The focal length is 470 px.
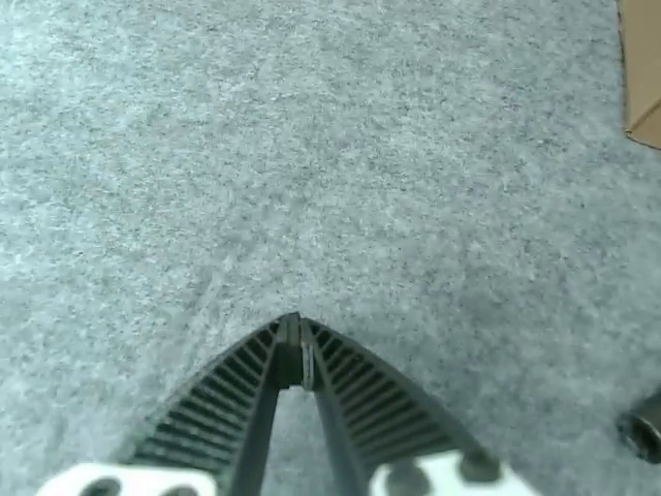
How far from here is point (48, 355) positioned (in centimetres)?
15.9

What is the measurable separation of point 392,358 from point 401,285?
2.9 cm

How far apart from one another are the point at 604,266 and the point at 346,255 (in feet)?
0.363

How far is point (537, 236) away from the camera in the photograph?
0.201 m

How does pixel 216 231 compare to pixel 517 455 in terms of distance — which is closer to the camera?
pixel 517 455

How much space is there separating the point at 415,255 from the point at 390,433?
11.4 centimetres

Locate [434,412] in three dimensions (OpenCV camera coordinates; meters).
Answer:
(0.020, 0.031, 0.087)

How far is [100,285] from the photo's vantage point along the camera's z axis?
17.1cm

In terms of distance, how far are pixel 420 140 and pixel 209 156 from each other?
0.317ft

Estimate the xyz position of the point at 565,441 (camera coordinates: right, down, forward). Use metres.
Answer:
(0.083, 0.068, 0.165)

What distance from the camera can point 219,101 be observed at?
214mm

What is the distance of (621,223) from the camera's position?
0.209 meters

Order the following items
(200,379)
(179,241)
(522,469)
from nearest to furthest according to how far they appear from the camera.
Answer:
1. (200,379)
2. (522,469)
3. (179,241)

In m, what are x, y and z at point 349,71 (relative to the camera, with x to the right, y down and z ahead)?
(0.010, -0.087, 0.230)

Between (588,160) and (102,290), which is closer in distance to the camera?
(102,290)

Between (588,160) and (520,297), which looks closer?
(520,297)

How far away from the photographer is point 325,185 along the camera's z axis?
0.200 meters

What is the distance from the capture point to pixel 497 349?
6.98 inches

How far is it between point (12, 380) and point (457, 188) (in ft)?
0.605

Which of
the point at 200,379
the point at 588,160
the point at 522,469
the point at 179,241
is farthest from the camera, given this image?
the point at 588,160

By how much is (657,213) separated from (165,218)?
21.8cm

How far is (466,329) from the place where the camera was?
179 mm

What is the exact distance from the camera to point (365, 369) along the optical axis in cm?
10.4
